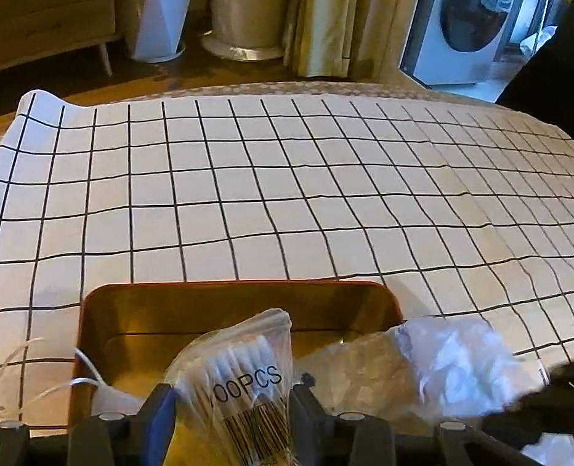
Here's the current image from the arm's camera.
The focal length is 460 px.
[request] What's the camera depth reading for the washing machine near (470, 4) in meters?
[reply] The camera is 1.684 m from the washing machine near (470, 4).
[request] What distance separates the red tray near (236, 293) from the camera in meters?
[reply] It's roughly 0.261 m from the lens.
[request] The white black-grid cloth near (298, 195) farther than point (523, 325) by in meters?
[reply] About 0.065 m further away.
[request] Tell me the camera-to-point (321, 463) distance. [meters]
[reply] It's 0.101 m away.
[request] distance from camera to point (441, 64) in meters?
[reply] Roughly 1.824 m.
